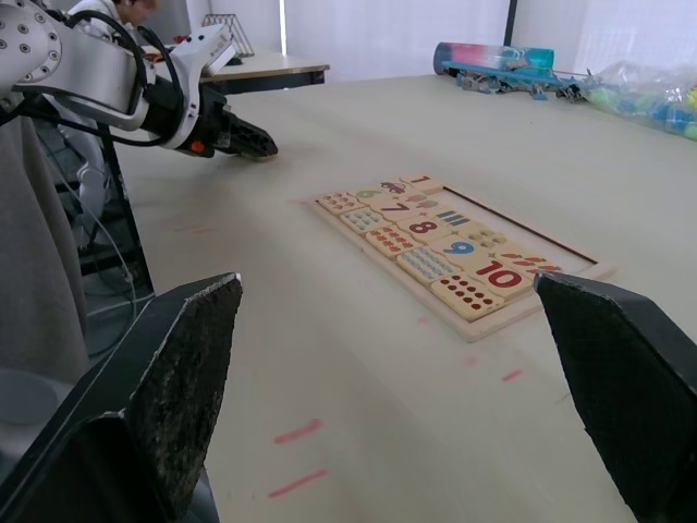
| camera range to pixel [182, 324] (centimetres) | 7.0 |
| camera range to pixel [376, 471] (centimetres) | 16.1 |
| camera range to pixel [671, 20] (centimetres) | 72.6 |
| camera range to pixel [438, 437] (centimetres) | 17.2 |
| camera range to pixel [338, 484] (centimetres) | 15.6 |
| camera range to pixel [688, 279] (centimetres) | 26.2 |
